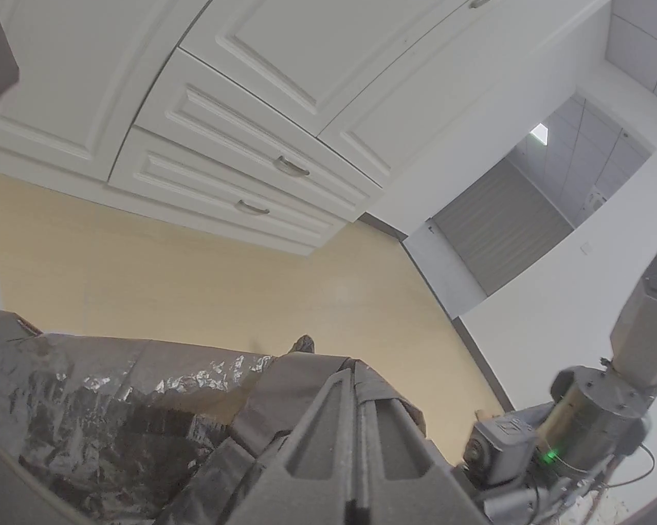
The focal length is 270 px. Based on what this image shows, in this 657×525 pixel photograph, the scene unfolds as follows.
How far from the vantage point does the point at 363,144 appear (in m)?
0.747

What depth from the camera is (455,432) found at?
1.078 m

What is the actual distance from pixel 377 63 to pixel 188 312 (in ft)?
2.483

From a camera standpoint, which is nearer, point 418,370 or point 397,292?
point 418,370

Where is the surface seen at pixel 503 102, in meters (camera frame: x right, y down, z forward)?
(1.262, -1.162, 1.489)

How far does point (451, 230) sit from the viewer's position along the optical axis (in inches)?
233.05

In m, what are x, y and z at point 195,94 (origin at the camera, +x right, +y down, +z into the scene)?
(-0.277, -0.331, 0.448)

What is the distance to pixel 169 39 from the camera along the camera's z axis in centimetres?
34.5

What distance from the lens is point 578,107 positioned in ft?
7.194

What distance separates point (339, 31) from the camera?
0.441 m

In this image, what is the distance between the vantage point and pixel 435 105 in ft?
2.284

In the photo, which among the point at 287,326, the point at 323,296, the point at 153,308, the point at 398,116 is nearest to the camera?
the point at 153,308

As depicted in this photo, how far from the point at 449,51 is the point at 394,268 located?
1.544 meters

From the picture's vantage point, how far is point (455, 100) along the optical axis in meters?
0.701

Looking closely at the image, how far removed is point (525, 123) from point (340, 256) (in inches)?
81.60

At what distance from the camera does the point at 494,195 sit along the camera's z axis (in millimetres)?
5333

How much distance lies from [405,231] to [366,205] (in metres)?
1.699

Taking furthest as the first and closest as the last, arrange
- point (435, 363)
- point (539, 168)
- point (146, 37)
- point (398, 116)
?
point (539, 168), point (435, 363), point (398, 116), point (146, 37)

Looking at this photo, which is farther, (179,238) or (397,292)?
(397,292)

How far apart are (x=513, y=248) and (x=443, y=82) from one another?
18.104 feet

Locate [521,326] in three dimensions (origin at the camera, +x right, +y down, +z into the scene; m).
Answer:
(1.485, 0.529, 1.742)

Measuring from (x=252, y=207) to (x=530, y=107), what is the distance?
2349 millimetres

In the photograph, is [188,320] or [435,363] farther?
[435,363]
